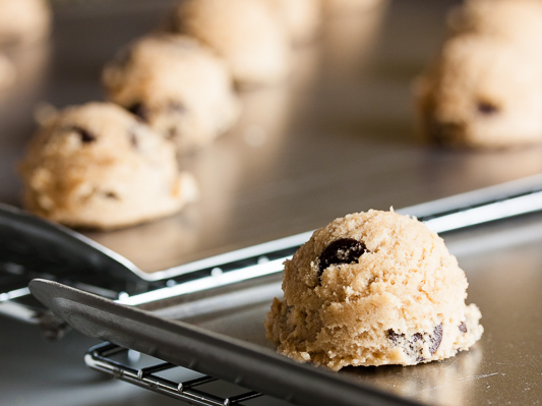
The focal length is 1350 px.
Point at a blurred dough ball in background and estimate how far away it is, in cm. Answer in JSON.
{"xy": [102, 170], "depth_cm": 35.2}
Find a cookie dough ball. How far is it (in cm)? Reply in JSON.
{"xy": [373, 295], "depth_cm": 26.7}
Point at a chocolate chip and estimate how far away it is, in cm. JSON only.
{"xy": [341, 253], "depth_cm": 27.2}
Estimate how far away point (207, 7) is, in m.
0.479
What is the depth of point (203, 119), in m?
0.416
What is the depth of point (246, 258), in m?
0.326
